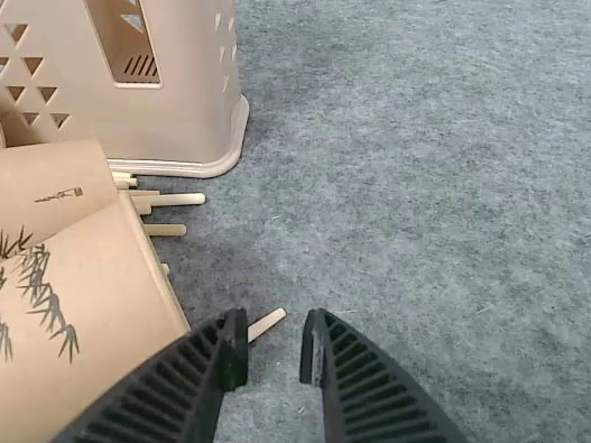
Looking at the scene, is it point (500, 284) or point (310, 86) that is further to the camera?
point (310, 86)

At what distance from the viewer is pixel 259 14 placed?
379 mm

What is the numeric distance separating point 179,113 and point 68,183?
73 millimetres

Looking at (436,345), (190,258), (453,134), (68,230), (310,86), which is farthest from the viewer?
(310,86)

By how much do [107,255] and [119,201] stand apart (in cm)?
2.8

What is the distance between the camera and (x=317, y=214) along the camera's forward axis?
0.829ft

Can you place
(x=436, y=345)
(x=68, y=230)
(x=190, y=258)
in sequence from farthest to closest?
(x=190, y=258) → (x=436, y=345) → (x=68, y=230)

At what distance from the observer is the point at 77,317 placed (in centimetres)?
14.1

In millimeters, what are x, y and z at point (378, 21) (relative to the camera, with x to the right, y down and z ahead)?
(59, -143, 366)

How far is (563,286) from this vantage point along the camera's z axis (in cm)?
22.4

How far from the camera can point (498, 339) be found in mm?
209

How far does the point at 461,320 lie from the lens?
215 millimetres

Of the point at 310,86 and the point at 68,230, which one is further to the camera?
the point at 310,86

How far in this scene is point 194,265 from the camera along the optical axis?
235mm

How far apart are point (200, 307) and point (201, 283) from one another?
0.01 metres

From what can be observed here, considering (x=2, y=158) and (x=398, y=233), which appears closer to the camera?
(x=2, y=158)

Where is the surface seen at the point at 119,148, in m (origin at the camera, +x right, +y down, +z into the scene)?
(-0.092, -0.038, 0.263)

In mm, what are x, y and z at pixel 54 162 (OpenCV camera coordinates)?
(-89, -22, 186)

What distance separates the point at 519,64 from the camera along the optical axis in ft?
1.08

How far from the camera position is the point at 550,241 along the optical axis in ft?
0.79

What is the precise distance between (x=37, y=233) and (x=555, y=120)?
0.27 m

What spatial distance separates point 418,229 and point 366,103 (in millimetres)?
98

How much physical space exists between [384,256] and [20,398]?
156mm
